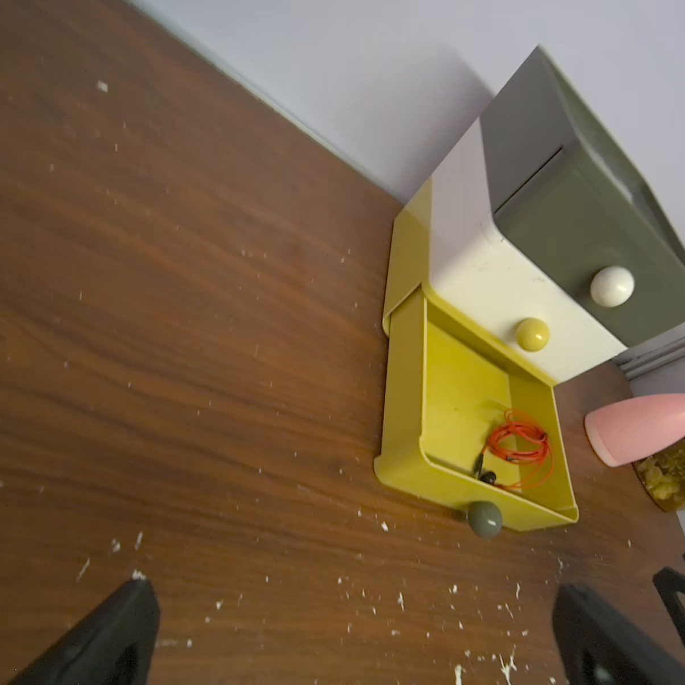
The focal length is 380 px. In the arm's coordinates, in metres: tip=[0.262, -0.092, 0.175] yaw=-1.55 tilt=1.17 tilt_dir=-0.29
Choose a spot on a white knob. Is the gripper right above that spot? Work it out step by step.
White knob: pixel (613, 281)
Where the gripper would land: (185, 623)
Offset right in the picture: about 0.213 m
Offset up in the picture: about 0.209 m
Picture right, in the arm's axes = (cos(yaw), sin(yaw)) = (cos(-1.55), sin(-1.55)) = (0.021, -1.000)
Picture up, in the arm's axes = (-sin(yaw), cos(yaw)) = (1.000, 0.021)
Move = offset right * picture right + offset up * picture up = 0.213 * (0.021, -1.000) + 0.209 * (1.000, 0.021) = (0.213, -0.209) m
Target = tip + move = (0.262, -0.092) + (0.213, -0.209) = (0.475, -0.301) m
Length of the move = sqrt(0.213^2 + (-0.209)^2) = 0.298 m
Lined up (within 0.02 m)? 0.298 >= 0.02, so no
